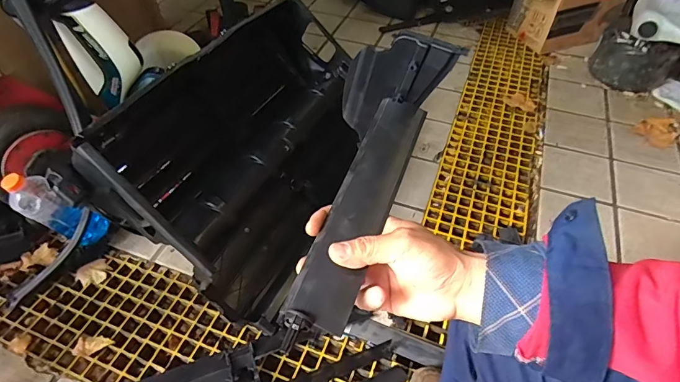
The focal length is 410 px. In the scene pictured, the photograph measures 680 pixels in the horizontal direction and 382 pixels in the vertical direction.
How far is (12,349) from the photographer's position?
91.2 cm

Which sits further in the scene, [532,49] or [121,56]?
[532,49]

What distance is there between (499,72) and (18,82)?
1.618 meters

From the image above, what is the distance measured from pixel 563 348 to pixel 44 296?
1142 mm

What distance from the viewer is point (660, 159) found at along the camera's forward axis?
1284 mm

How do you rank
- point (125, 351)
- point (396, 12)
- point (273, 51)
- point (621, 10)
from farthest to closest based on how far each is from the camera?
point (396, 12)
point (621, 10)
point (273, 51)
point (125, 351)

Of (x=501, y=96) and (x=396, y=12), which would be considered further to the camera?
(x=396, y=12)

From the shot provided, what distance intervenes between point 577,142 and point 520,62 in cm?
51.9

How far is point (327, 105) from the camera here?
1174 millimetres

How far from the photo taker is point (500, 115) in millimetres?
1474

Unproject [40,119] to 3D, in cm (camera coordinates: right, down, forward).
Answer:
(-73.6, -17.6, 100.2)

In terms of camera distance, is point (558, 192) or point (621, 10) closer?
point (558, 192)

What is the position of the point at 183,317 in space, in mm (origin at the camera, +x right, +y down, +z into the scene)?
(-377, 305, 983)

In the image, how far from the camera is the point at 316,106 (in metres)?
1.156

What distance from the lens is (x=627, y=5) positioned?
1.601 meters

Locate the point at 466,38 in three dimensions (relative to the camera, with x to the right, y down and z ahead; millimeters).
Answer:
(583, -700, 1872)

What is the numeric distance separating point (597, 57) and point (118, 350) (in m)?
1.807

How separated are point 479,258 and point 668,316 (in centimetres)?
14.6

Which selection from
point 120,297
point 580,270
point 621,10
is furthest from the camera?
point 621,10

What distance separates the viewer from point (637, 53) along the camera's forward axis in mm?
1438

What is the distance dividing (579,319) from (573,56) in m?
1.753

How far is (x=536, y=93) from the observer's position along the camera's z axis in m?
1.559

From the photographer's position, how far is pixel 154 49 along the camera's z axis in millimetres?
1367
